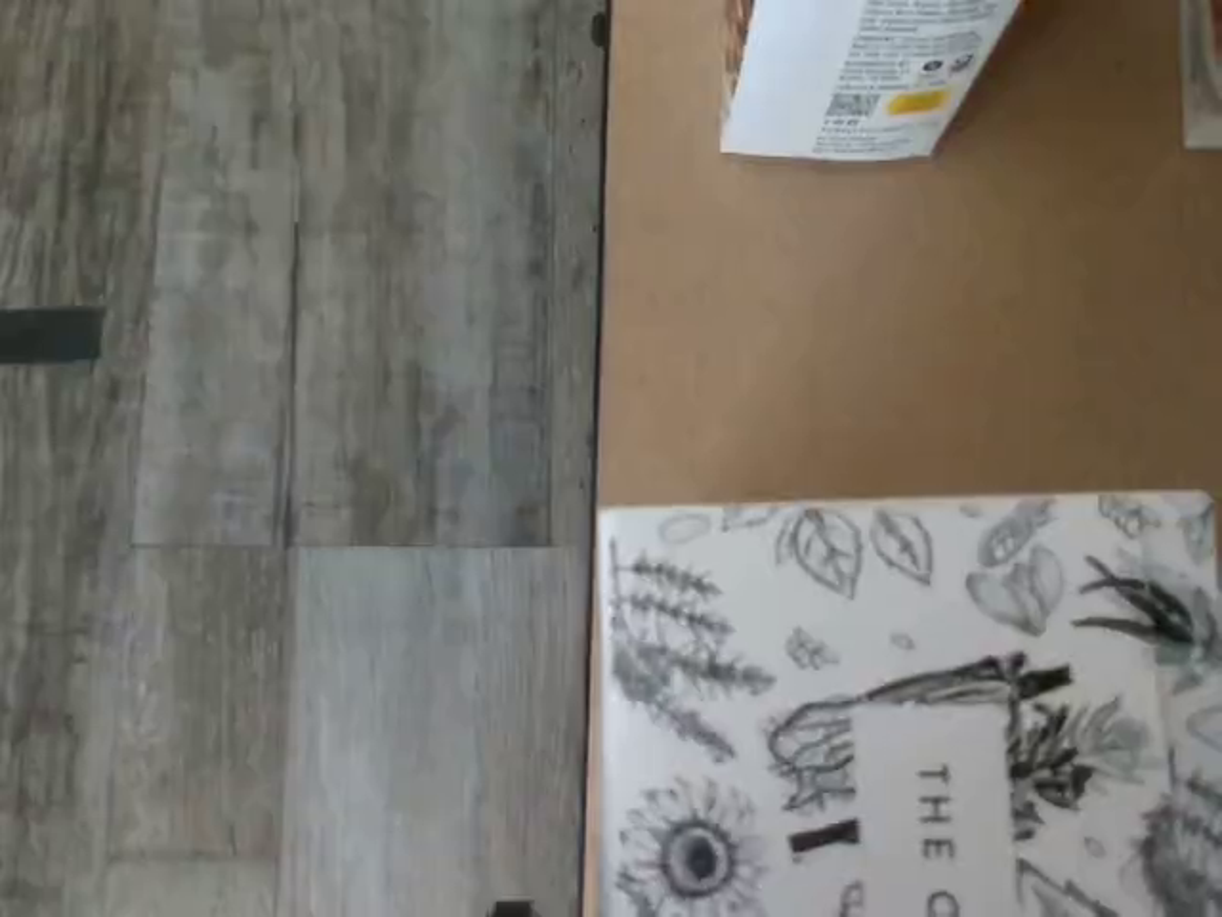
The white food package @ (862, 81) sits 10.7 in from the camera.
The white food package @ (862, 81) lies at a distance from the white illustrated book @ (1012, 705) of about 7.7 in.
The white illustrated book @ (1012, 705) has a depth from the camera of 4.5 in.
